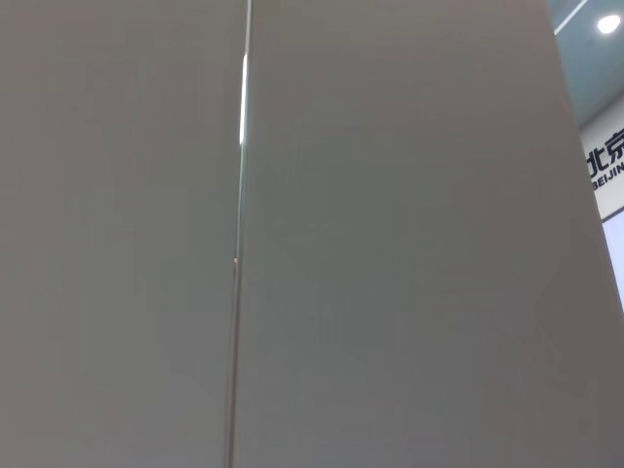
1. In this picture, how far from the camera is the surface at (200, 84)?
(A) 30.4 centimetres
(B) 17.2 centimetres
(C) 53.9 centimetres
C
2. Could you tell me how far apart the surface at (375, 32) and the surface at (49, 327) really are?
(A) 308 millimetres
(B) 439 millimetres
B
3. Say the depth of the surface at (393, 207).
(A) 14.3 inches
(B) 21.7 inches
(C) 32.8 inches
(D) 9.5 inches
B
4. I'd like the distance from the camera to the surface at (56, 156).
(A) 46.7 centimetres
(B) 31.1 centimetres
A
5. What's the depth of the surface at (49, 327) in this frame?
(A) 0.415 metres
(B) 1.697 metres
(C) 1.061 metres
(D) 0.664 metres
A
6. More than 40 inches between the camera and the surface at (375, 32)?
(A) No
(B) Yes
A
